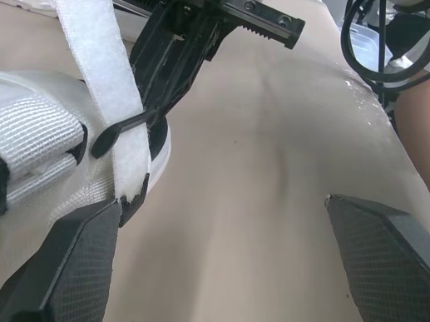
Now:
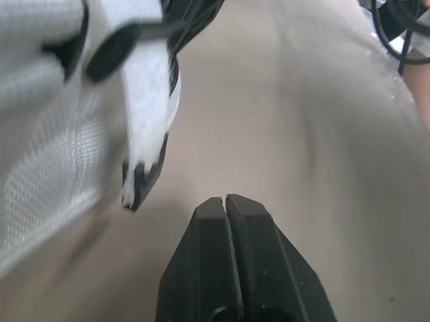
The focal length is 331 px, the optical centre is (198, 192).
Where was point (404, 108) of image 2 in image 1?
[380, 132]
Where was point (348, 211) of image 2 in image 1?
[313, 228]
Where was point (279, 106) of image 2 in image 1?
[257, 145]
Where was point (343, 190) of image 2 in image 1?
[310, 211]
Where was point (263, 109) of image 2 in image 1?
[242, 149]
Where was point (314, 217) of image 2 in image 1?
[280, 235]
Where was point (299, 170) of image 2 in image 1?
[270, 198]
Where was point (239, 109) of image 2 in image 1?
[221, 151]
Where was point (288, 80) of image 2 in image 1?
[267, 120]
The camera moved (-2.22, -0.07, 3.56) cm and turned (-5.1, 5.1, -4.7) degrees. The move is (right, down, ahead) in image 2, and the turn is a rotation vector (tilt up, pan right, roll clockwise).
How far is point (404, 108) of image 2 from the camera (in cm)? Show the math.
In image 1: (380, 132)
Lens distortion: small
Corrected for the turn = (380, 132) rotated by (5.1, -5.1, 4.7) degrees = (351, 118)
Parallax in x = 351 − 404 = -53 px
Pixels from centre = 351 − 198 = 153 px
Depth = (focal length × move right − pixels from centre × move ahead) / parallax = (331 × (-2.22) − 153 × 3.56) / (-53) = (-734.82 − 544.68) / (-53) = -1279.5 / (-53) = 24.1 cm
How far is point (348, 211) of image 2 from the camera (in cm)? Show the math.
In image 1: (313, 228)
Lens distortion: small
Corrected for the turn = (313, 228) rotated by (5.1, -5.1, 4.7) degrees = (278, 206)
Parallax in x = 278 − 348 = -70 px
Pixels from centre = 278 − 198 = 80 px
Depth = (focal length × move right − pixels from centre × move ahead) / parallax = (331 × (-2.22) − 80 × 3.56) / (-70) = (-734.82 − 284.8) / (-70) = -1019.62 / (-70) = 14.6 cm
